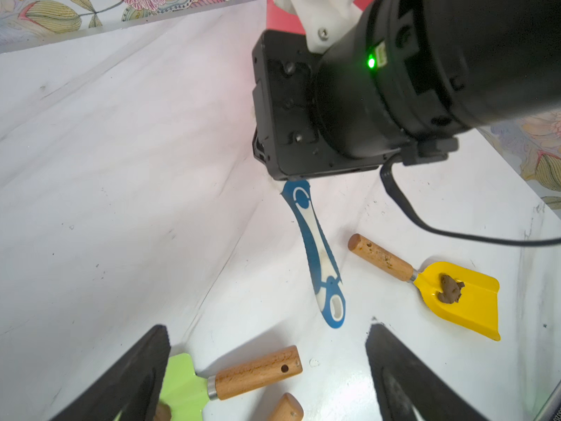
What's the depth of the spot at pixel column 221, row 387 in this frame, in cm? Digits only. 21.2
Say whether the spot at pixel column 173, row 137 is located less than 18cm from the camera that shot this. No
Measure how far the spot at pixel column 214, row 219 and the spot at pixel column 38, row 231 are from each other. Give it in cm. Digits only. 18.6
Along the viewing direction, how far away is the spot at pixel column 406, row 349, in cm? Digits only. 8.5
